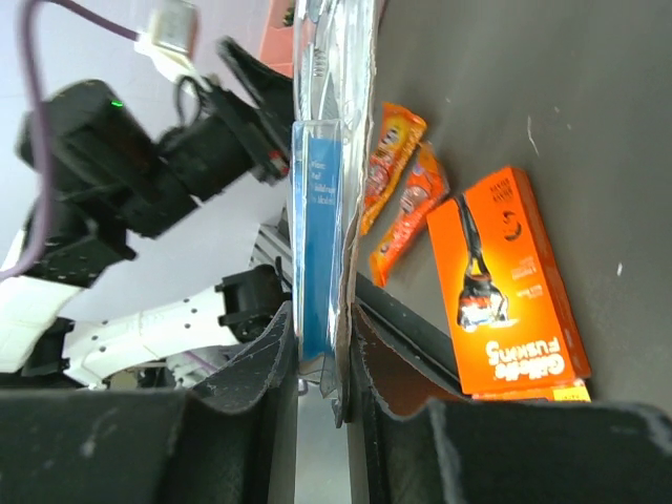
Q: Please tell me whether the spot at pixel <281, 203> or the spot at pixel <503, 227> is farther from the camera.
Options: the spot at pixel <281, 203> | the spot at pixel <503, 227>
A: the spot at pixel <281, 203>
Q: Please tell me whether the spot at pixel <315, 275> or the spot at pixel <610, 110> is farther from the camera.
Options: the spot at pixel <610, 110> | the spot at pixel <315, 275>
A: the spot at pixel <610, 110>
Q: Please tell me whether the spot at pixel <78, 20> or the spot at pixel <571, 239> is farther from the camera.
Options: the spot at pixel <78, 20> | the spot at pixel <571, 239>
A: the spot at pixel <78, 20>
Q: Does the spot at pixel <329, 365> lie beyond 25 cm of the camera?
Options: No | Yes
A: No
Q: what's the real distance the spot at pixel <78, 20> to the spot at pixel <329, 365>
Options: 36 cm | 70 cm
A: 70 cm
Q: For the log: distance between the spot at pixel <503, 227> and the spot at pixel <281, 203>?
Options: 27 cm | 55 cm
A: 55 cm
